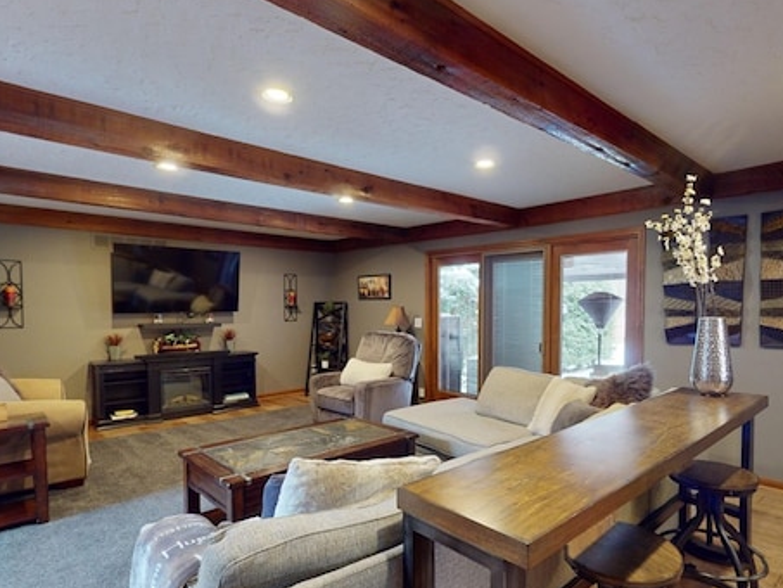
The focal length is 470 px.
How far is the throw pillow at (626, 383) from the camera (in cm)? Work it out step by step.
Endpoints: (590, 402), (654, 378)
Physical span ≈ 39.3 cm
Apparent span = √((654 − 590)² + (402 − 378)²) = 68 px
Distance from the camera = focal length × physical span ÷ apparent span = 470 × 39.3 ÷ 68 = 271.6 cm
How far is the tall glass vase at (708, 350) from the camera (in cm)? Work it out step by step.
Endpoints: (711, 315), (711, 395)
Physical span ≈ 39.4 cm
Apparent span = 395 − 315 = 80 px
Distance from the camera = focal length × physical span ÷ apparent span = 470 × 39.4 ÷ 80 = 231.5 cm
